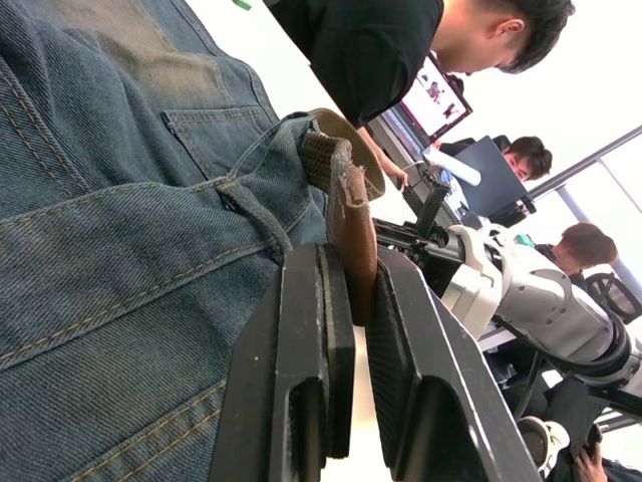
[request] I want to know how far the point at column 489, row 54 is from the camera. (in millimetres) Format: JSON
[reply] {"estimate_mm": 877}
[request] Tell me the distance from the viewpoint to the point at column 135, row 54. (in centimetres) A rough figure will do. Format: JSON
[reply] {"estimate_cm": 23}
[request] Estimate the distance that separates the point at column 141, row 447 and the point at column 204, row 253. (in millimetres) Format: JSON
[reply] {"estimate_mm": 72}
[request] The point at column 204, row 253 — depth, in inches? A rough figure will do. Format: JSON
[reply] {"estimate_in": 6}
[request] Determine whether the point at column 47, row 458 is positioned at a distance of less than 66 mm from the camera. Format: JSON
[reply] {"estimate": false}
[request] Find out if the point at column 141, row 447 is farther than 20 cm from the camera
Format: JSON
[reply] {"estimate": false}
